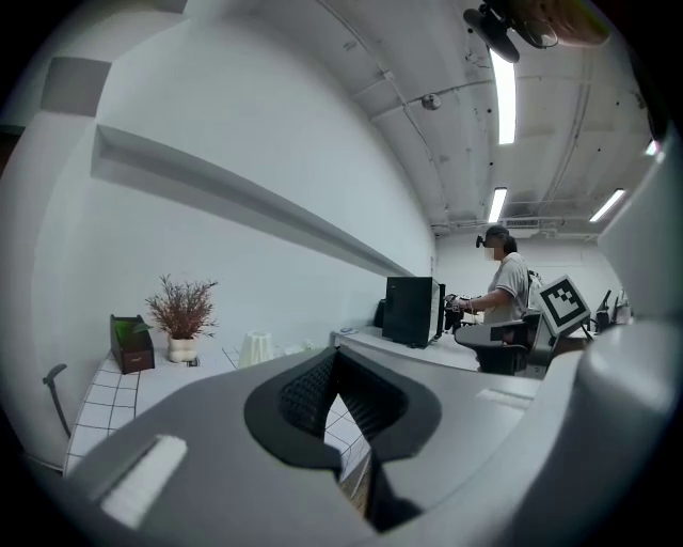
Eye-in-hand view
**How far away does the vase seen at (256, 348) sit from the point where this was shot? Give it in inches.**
9.4 in

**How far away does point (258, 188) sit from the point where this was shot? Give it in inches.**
25.3 in

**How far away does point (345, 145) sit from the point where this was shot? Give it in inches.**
42.6 in

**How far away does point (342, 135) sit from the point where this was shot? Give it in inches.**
41.3 in

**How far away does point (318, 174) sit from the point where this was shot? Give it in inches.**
34.7 in

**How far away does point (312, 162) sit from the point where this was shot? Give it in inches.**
33.2 in

